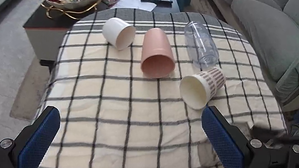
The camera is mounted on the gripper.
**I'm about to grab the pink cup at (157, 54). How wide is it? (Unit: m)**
0.065 m

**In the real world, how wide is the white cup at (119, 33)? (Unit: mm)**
88 mm

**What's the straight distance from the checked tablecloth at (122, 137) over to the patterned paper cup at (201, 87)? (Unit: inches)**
6.9 in

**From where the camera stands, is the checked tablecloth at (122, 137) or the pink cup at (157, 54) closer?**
the checked tablecloth

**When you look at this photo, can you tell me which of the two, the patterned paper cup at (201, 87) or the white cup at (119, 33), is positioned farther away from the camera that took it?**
the white cup

